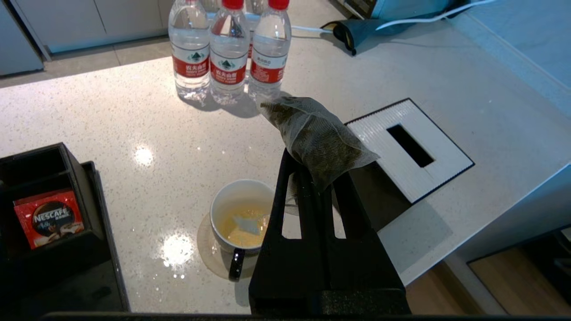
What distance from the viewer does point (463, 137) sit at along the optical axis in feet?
2.059

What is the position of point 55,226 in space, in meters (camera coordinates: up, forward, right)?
(-0.077, 0.353, -0.285)

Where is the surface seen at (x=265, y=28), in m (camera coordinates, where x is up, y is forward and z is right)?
(0.210, 0.450, -0.035)

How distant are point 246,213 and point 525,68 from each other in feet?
2.784

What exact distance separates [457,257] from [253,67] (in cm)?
117.4

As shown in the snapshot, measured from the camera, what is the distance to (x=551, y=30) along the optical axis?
711mm

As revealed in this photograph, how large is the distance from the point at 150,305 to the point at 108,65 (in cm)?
152.3

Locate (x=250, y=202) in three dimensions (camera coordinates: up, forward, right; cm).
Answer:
(-5.3, 40.0, -5.0)

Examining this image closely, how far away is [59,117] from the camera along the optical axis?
18.66 inches

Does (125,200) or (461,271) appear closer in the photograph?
(125,200)

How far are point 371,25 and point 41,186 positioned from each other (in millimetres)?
711

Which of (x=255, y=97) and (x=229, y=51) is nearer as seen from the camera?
(x=229, y=51)

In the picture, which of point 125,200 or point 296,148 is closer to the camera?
point 296,148

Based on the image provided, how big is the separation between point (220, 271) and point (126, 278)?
0.392 feet

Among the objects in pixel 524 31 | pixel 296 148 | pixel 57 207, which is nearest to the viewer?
pixel 296 148

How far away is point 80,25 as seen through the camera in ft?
4.406

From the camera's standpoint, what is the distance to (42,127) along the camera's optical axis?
459mm

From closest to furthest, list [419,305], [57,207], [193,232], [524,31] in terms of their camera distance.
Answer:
1. [57,207]
2. [193,232]
3. [524,31]
4. [419,305]

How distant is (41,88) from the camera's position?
49.6 centimetres

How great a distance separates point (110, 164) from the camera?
0.451 metres

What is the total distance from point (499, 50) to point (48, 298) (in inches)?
43.48

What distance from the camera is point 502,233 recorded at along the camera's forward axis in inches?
40.32

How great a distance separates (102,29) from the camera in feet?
4.663
